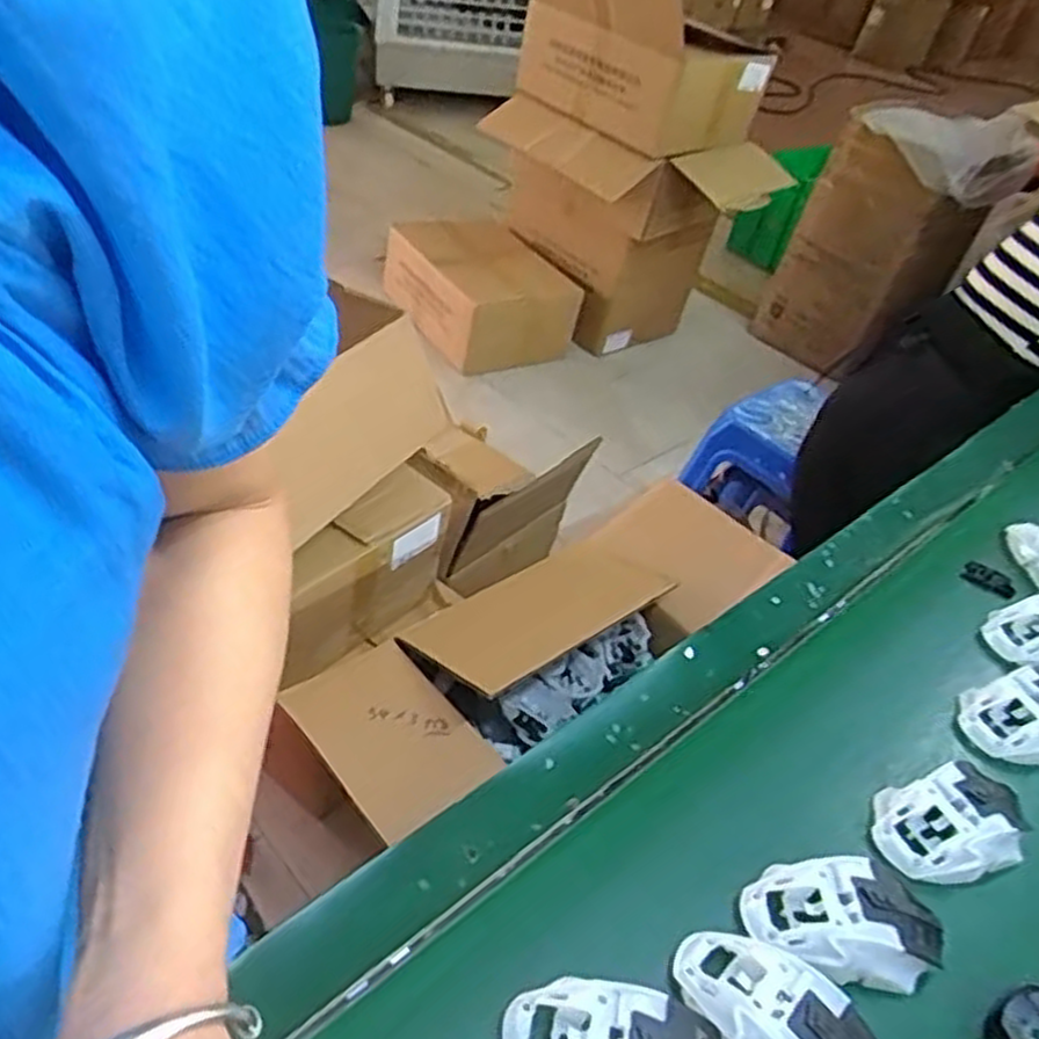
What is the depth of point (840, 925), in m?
0.474
